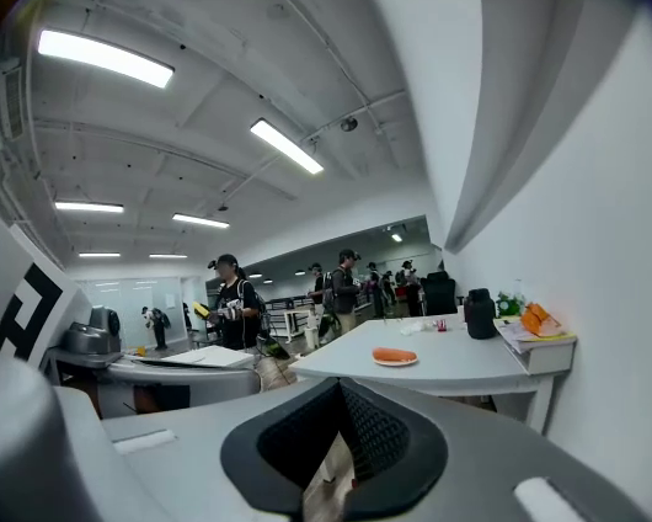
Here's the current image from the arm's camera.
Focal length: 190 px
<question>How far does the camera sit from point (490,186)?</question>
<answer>approx. 73.8 centimeters</answer>
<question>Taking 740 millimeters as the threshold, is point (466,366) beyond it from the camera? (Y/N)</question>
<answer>N</answer>
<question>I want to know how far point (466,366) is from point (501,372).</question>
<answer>approx. 11.4 centimeters</answer>
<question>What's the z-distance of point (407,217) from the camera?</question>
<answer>approx. 303.4 centimeters</answer>
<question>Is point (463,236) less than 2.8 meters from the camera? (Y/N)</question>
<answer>Y</answer>
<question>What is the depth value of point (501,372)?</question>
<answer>approx. 33.5 centimeters</answer>
